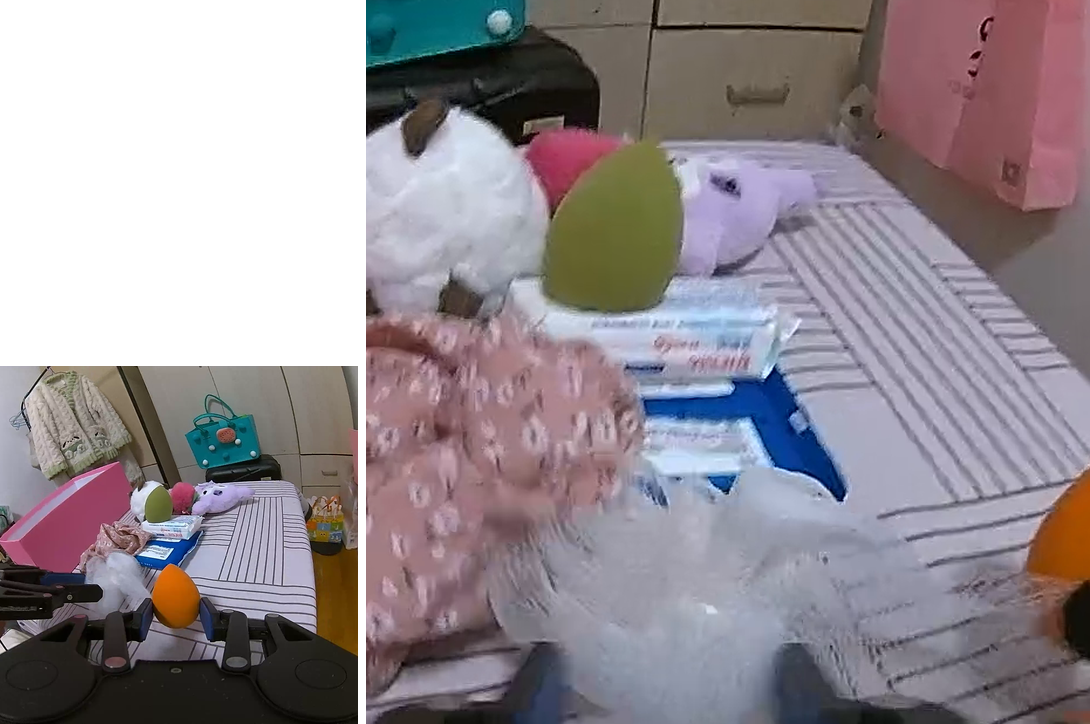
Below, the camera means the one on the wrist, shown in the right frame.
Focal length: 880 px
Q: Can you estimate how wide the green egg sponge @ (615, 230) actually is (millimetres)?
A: 41 millimeters
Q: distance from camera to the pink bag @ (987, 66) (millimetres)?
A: 870 millimeters
